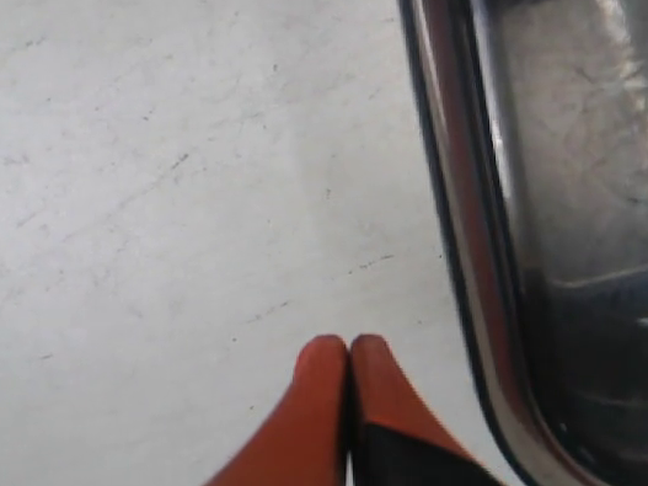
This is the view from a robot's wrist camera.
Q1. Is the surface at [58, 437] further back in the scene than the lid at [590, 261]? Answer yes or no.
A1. yes

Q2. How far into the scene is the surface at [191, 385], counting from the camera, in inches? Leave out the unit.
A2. 7.8

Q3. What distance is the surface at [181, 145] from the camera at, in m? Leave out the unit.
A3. 0.178

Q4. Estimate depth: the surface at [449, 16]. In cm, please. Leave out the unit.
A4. 15.9

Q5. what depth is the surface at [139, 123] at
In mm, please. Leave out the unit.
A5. 177

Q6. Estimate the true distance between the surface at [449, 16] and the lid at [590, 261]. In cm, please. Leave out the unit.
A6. 8.1

